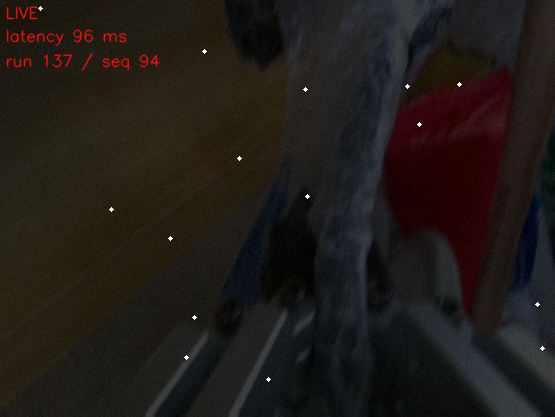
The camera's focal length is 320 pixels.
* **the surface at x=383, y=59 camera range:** 12 centimetres.
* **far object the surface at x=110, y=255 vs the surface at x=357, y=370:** The surface at x=110, y=255.
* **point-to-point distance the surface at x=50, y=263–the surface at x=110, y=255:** 5 centimetres.
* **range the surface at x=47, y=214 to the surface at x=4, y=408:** 15 centimetres.
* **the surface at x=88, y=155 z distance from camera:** 37 centimetres.
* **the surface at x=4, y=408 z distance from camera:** 32 centimetres.
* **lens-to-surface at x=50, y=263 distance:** 30 centimetres.
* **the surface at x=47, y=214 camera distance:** 32 centimetres.
